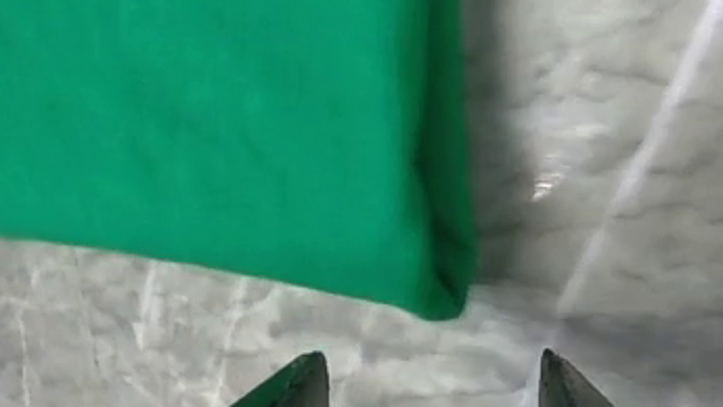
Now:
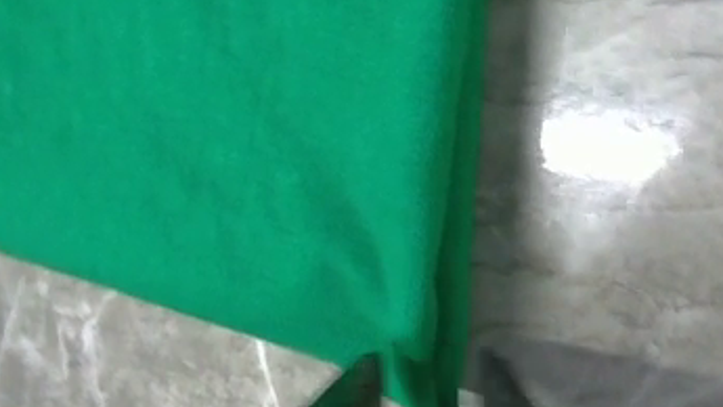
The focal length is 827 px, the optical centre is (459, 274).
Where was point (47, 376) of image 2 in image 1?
out of view
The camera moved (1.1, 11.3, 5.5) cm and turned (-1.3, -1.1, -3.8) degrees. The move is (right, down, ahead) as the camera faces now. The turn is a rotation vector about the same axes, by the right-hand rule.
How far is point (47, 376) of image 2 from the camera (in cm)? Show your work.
In image 1: out of view, so can't triangulate
Depth ≈ 25.3 cm
